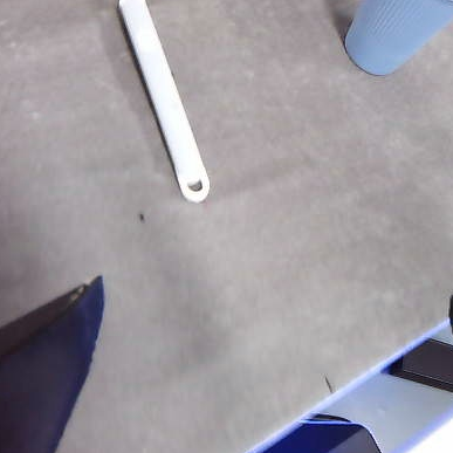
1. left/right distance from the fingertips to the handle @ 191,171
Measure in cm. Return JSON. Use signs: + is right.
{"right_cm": -6.1}
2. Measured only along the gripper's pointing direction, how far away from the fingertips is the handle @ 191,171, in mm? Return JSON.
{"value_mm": 223}
